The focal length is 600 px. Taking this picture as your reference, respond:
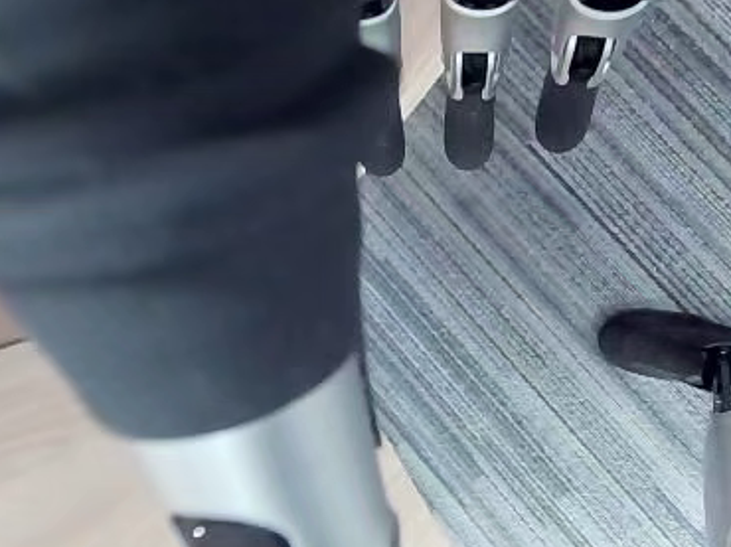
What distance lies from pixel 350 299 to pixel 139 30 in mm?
27

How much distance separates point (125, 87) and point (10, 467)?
490 millimetres

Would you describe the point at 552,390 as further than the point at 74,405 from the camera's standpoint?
Yes

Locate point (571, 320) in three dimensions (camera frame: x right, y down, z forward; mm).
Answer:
(226, 52, 642)

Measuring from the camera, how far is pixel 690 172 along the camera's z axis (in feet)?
1.812

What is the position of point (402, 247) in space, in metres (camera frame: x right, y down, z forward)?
(0.044, -0.031, 0.730)

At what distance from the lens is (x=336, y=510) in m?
0.053

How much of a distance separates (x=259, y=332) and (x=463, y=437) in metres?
0.740

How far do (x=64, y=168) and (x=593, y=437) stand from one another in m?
0.707

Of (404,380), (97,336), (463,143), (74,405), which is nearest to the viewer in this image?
(97,336)

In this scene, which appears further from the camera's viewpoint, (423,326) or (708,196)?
(423,326)

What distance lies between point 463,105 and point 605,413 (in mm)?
569

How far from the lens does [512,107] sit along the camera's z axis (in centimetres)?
62.5

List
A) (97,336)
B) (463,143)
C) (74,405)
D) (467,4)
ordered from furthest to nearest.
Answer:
(74,405)
(463,143)
(467,4)
(97,336)

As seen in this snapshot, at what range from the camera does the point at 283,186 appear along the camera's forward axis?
4.4 cm

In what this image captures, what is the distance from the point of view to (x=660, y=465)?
0.627m

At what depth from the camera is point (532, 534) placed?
0.727m

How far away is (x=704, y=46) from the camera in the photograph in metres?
0.526

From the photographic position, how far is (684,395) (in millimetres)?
599

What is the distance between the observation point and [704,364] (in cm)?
54.8

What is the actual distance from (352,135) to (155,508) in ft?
1.714

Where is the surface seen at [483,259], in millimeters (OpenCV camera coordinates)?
(134, -15, 680)

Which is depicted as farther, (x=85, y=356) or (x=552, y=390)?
(x=552, y=390)
